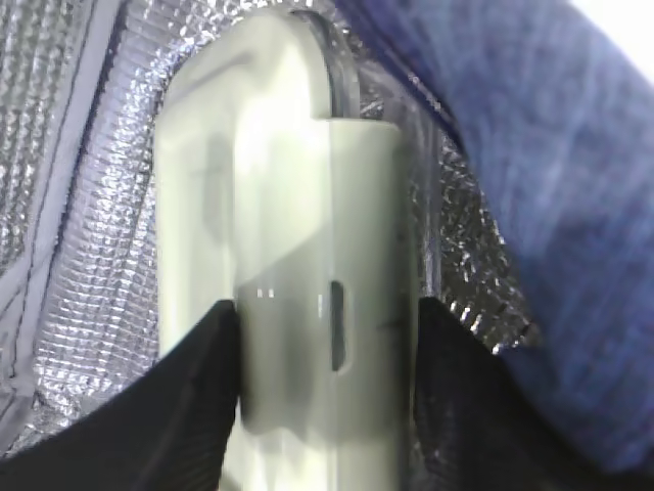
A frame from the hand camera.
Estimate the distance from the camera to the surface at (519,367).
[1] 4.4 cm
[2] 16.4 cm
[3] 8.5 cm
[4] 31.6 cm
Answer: 3
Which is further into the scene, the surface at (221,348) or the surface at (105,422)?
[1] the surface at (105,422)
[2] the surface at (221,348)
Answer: 2
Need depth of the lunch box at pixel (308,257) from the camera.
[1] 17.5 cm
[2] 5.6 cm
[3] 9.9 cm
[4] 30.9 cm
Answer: 3
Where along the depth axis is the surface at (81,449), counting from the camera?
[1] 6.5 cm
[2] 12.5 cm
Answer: 1
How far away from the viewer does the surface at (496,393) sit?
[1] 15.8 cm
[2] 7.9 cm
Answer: 2
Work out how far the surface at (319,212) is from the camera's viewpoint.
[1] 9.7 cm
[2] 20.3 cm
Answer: 1
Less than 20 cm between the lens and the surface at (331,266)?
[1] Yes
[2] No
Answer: 1
